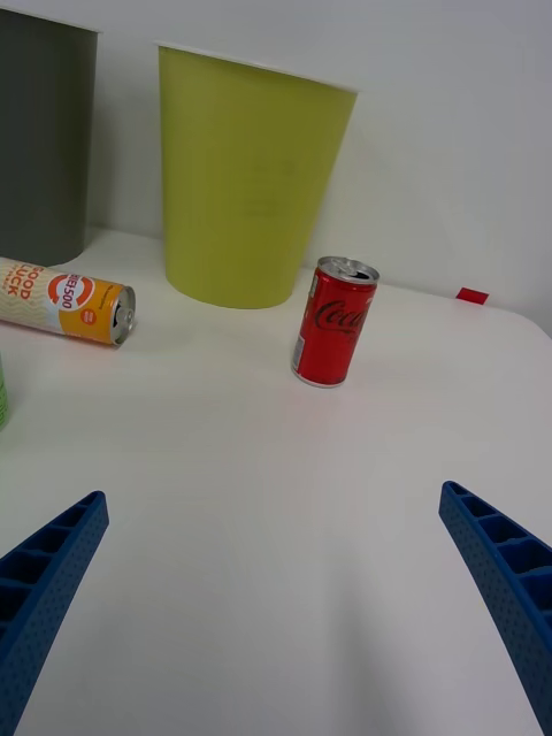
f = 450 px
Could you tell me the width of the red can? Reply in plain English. The span of the red can from edge to edge is 1.9in.
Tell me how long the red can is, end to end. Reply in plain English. Judging from the image, the red can is about 4.4in long.
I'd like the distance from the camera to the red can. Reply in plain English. In camera coordinates, the red can has a depth of 14.0in.
